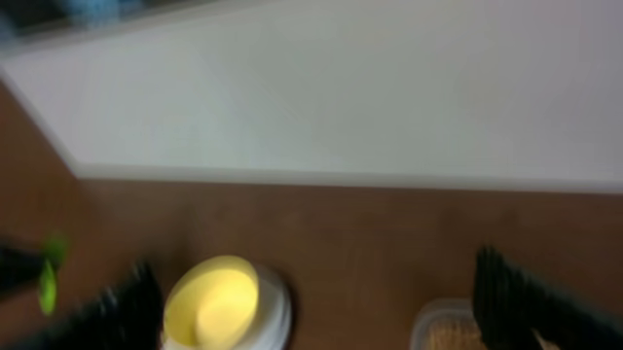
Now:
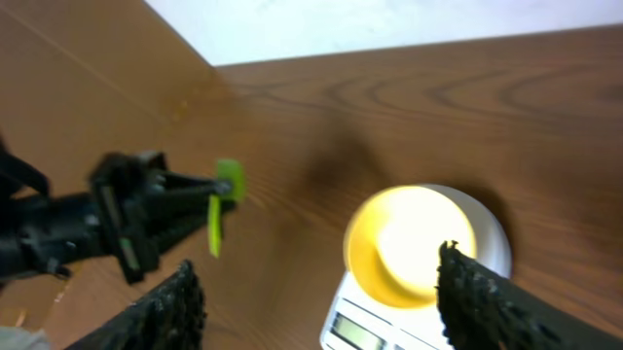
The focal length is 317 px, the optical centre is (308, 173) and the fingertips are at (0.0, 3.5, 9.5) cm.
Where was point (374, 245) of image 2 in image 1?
[191, 318]
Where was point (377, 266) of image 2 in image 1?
[191, 336]
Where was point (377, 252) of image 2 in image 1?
[193, 326]
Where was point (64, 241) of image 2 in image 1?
out of view
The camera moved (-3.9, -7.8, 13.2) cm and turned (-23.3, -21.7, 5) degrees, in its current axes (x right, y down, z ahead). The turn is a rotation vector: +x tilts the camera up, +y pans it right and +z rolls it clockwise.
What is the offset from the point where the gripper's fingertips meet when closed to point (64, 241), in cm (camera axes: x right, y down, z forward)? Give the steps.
In image 1: out of view, so can't triangulate
Estimated depth: about 23.1 cm
Right of the camera: about -18.0 cm
Down from the camera: about 5.1 cm
Offset = (right, down, depth) - fingertips = (-18.0, 5.1, 23.1) - (0.0, 3.5, 9.5) = (-18.0, 1.6, 13.6) cm
Between the fingers? no
